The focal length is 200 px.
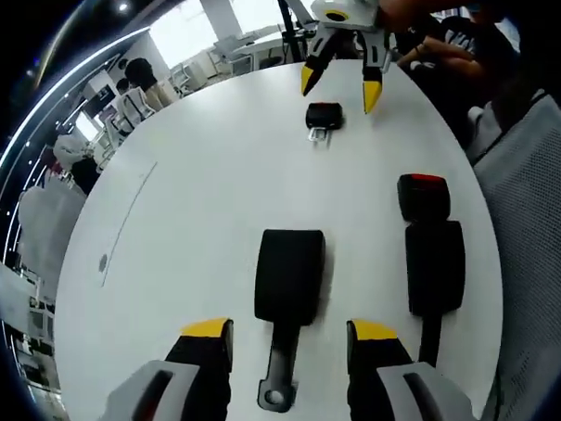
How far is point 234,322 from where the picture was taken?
159 mm

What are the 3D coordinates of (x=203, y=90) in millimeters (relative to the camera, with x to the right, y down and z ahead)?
(-300, -473, 621)

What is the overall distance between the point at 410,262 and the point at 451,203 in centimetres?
10.9

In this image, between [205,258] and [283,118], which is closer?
[205,258]

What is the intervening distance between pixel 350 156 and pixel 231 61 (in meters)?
2.270

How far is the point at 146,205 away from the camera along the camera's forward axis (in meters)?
0.301

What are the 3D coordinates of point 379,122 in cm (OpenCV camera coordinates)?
(14.9, -13.7, 25.2)

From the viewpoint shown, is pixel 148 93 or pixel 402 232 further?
pixel 148 93

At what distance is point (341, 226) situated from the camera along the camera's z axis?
18.2 cm

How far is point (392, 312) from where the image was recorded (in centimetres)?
12.7

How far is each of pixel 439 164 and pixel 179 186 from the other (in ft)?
1.266

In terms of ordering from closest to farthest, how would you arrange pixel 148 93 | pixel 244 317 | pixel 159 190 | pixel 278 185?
pixel 244 317, pixel 278 185, pixel 159 190, pixel 148 93

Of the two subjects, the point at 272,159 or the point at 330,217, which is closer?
the point at 330,217

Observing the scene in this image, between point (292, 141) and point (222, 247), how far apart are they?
0.173 meters

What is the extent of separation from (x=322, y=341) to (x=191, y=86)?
4.286 meters

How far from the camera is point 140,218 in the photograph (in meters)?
0.289

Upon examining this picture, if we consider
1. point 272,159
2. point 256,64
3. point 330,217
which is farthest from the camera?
point 256,64

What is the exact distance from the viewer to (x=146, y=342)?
0.536ft

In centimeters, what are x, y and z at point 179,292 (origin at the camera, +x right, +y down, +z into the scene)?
(-11.8, 9.2, 19.0)

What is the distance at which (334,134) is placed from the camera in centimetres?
25.7

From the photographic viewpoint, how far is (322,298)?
0.152 meters

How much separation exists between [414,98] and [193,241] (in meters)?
0.458

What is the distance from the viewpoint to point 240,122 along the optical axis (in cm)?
34.7
